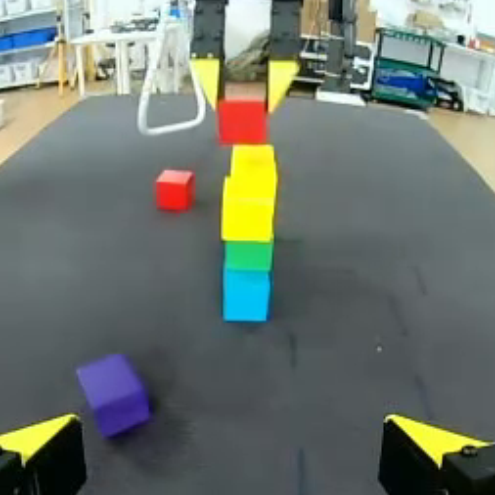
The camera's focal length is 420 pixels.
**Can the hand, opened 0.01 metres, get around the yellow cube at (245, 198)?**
nope

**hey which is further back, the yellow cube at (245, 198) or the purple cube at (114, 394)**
the yellow cube

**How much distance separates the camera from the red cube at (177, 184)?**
0.381 metres

